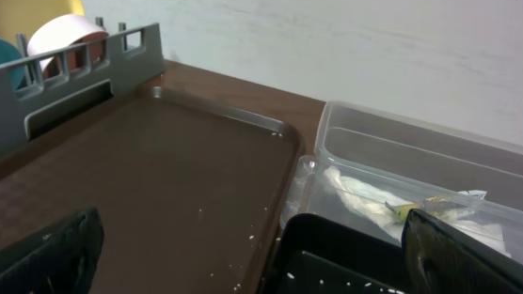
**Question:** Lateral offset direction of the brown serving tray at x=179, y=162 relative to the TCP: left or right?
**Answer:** Left.

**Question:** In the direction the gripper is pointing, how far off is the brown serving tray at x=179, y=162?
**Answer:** 25.7 centimeters.

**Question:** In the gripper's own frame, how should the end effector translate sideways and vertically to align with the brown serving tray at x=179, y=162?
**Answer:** 8.9 centimeters to the left, 13.2 centimeters down.

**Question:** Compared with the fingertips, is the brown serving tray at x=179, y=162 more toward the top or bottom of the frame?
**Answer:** Top.

